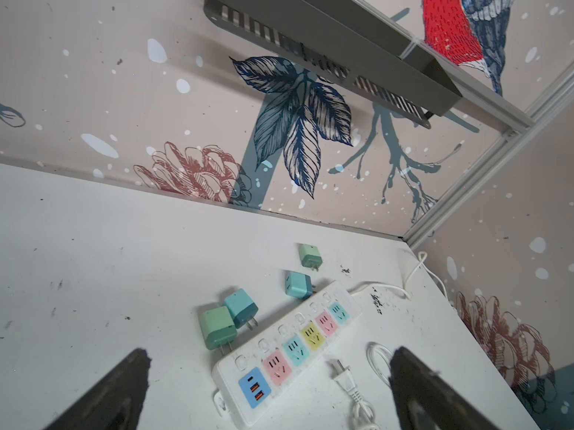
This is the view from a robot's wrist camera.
**Question:** Sorting the teal plug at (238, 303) and the long white power strip by pixel row counted from the top, smallest first, which ends up first in the list: the long white power strip or the teal plug?
**Answer:** the teal plug

**Question:** From the camera's view, to which side is the teal plug displaced from the gripper, right or left?
**Answer:** left

